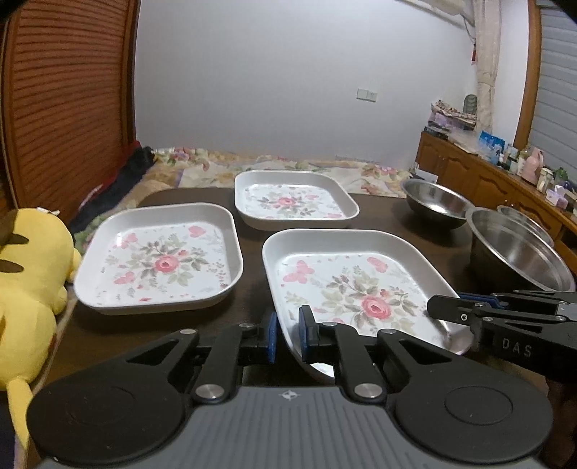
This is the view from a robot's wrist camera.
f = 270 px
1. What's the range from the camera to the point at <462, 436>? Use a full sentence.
From the lens, the point at <462, 436> is about 3.8 cm away.
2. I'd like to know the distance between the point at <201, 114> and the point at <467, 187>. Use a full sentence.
In the real scene, the point at <201, 114> and the point at <467, 187> are separated by 196.6 cm, point to point.
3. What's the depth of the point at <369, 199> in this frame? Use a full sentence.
The z-distance from the camera to the point at <369, 199> is 39.0 cm.
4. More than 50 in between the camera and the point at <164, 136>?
Yes
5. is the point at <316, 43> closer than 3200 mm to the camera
Yes
